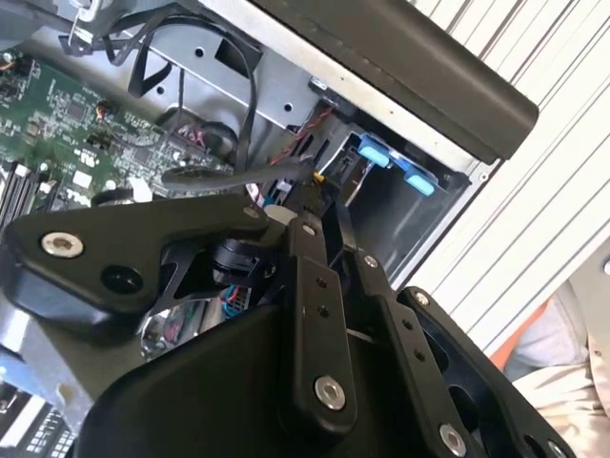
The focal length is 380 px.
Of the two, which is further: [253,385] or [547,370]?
[547,370]

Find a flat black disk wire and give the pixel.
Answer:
(206, 175)

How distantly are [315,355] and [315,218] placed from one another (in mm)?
68

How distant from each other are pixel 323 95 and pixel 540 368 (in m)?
0.730

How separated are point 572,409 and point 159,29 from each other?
817 mm

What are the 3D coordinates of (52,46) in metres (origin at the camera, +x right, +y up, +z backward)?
(-0.195, 0.141, -0.289)

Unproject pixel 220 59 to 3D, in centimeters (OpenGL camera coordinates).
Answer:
(-5.0, 10.1, -22.4)

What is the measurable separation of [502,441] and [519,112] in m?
0.154

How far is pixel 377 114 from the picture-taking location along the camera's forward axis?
0.175 metres

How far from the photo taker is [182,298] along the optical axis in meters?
0.102

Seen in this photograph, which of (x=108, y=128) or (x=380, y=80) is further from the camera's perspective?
(x=108, y=128)

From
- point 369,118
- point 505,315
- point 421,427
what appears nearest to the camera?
point 421,427

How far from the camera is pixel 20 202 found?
12.13 inches

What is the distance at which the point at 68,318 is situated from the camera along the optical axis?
64 mm

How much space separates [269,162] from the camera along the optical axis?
0.344 m

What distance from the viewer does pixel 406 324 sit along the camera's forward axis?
95mm

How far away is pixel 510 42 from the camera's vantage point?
327mm

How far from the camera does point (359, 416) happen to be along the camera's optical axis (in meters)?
0.070
